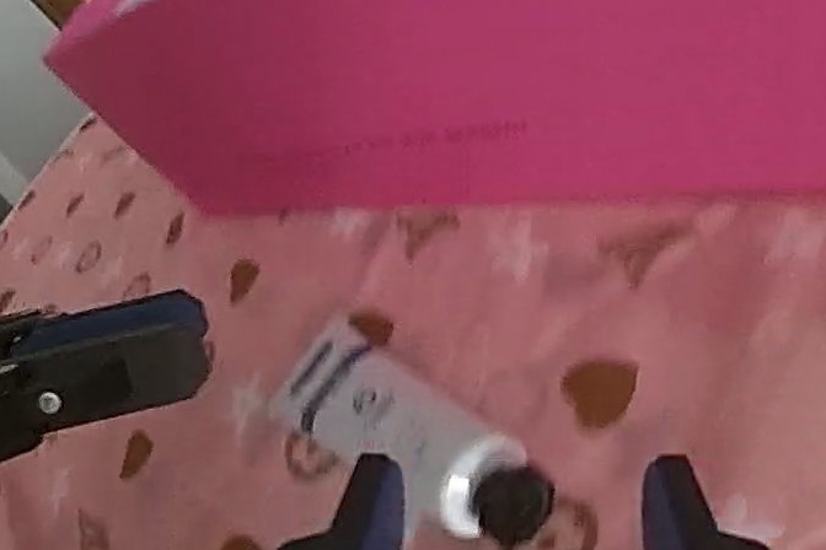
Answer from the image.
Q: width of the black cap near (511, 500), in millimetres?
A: About 17 mm across.
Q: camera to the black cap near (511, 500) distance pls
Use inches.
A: The camera is 5.8 in from the black cap near (511, 500).
